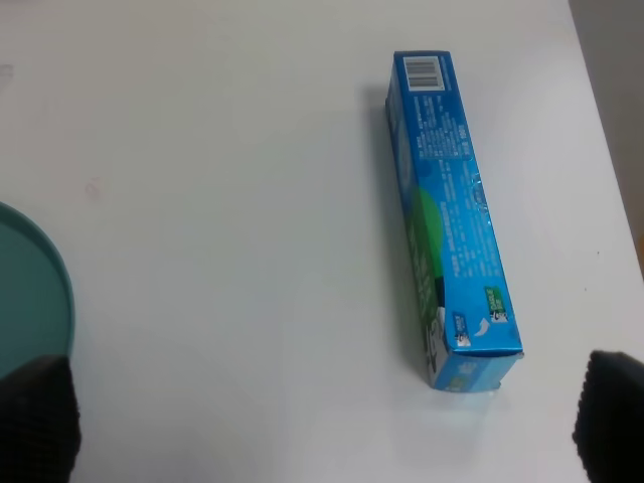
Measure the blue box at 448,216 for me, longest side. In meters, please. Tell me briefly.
The estimated length of the blue box at 448,216 is 0.243 meters.
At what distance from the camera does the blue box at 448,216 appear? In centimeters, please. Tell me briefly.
From the viewpoint of this photo, the blue box at 448,216 is 37.6 centimeters away.
